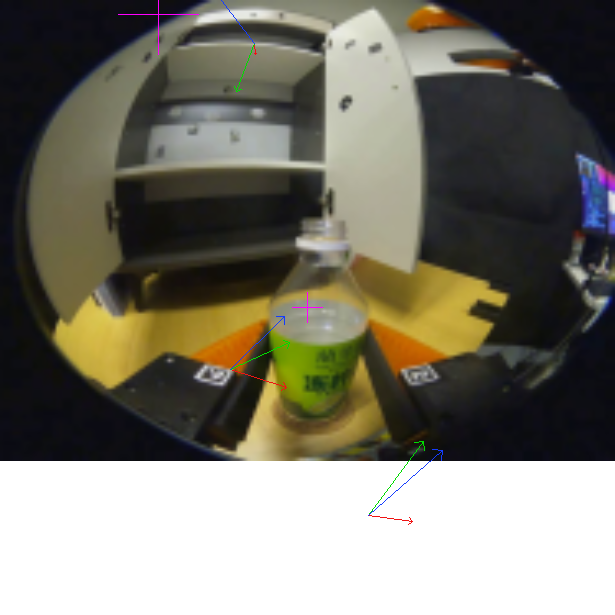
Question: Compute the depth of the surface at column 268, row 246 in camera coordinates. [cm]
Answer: 46.9

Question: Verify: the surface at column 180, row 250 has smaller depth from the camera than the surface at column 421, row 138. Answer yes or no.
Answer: no

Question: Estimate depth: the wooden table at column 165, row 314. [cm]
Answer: 36.0

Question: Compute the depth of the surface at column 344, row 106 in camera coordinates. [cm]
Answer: 36.6

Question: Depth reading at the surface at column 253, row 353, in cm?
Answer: 9.0

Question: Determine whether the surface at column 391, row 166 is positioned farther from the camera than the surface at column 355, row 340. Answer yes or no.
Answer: yes

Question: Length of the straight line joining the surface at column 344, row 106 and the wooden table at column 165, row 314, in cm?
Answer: 67.4

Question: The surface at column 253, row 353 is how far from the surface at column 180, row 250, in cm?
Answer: 43.2

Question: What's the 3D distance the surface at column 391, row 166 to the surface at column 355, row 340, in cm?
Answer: 28.8

